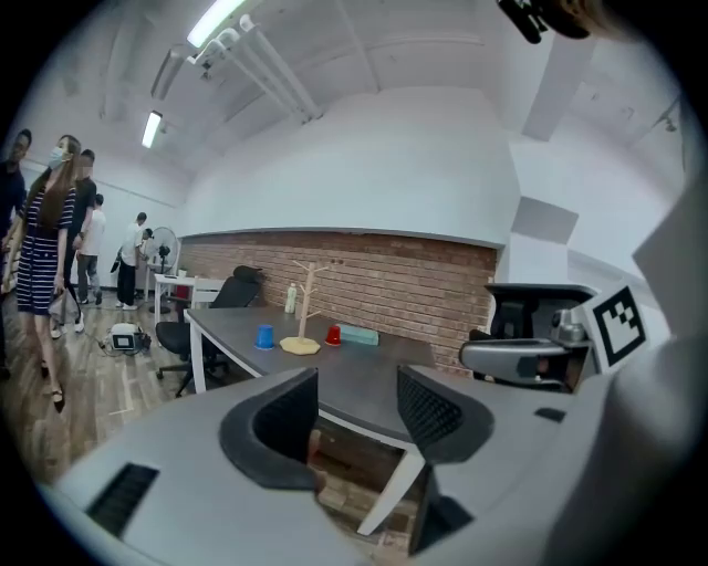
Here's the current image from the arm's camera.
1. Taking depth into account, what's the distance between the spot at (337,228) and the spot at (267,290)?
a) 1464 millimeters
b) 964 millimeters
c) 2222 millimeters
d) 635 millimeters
b) 964 millimeters
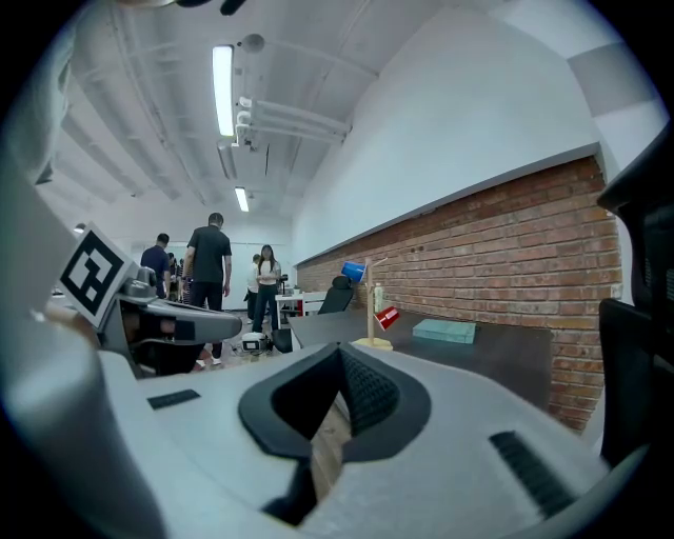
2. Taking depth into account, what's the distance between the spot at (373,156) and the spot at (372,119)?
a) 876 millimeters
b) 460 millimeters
b) 460 millimeters
